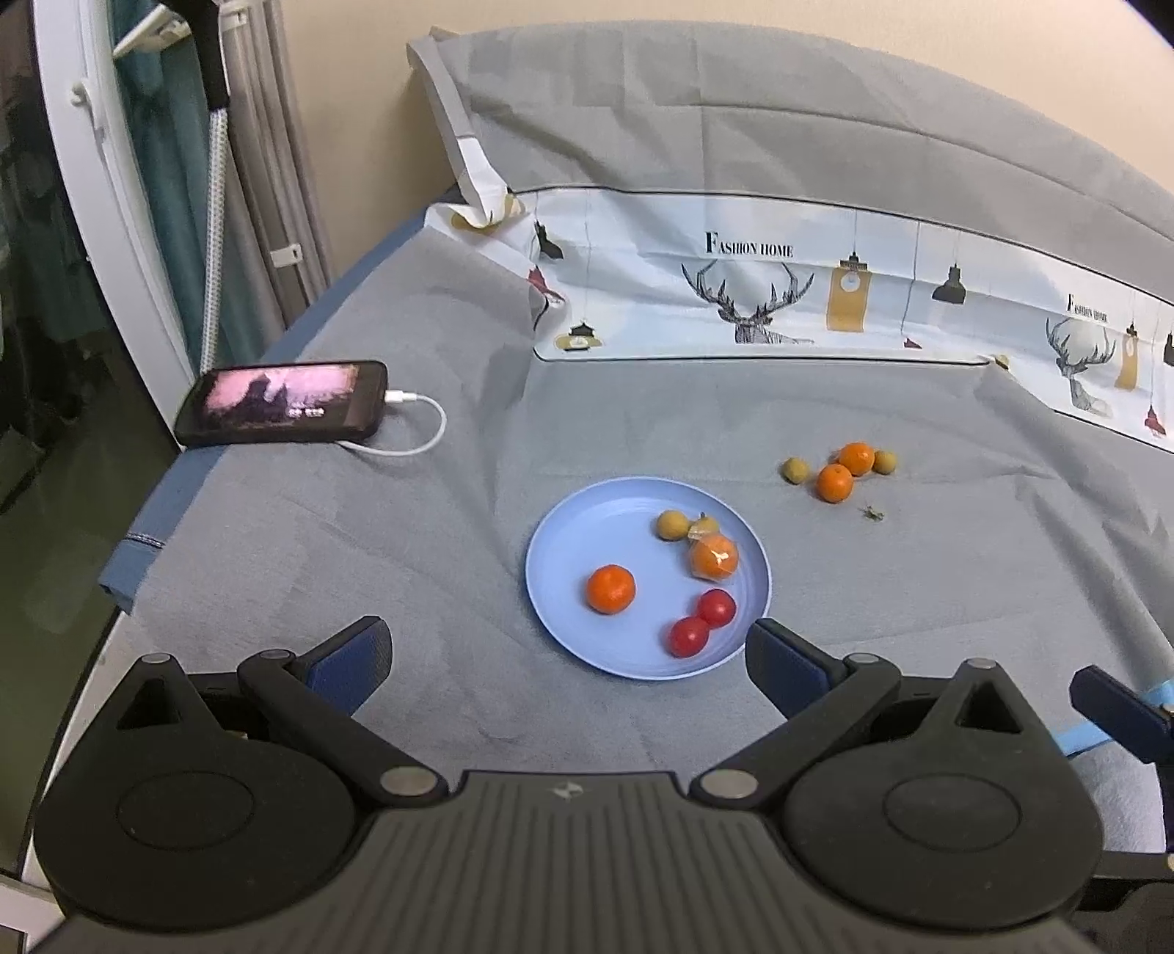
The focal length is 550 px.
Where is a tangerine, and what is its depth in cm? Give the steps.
Position in the image: (611, 587)
Opposite edges: (591, 608), (629, 571)
Span in the image = √((629 - 591)² + (608 - 571)²) = 53 px
Actual span ≈ 4.0 cm
Distance from the camera = focal length × actual span / span in the image = 550 × 4.0 / 53 = 41.5 cm
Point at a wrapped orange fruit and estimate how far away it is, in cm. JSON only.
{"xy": [712, 555], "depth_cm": 42.5}
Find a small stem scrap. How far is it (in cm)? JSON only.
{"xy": [870, 513], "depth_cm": 48.8}
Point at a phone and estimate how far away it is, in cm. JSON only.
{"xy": [282, 401], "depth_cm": 34.5}
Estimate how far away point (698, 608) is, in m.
0.408
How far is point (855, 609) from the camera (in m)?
0.418
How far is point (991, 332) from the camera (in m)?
0.637
